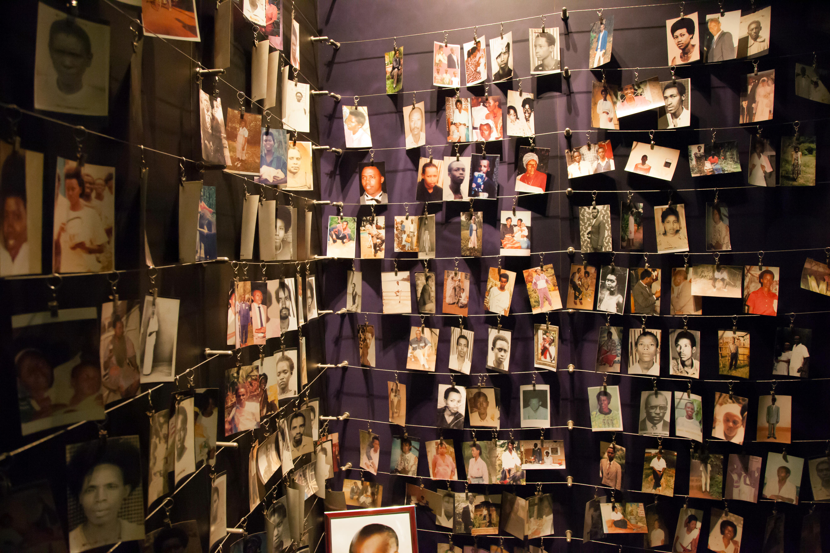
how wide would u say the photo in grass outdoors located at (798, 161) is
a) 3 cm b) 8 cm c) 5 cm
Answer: b)
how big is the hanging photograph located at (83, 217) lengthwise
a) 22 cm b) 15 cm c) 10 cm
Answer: b)
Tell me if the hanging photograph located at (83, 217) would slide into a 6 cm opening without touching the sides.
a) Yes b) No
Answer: b)
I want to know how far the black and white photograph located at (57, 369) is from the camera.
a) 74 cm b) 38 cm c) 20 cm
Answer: a)
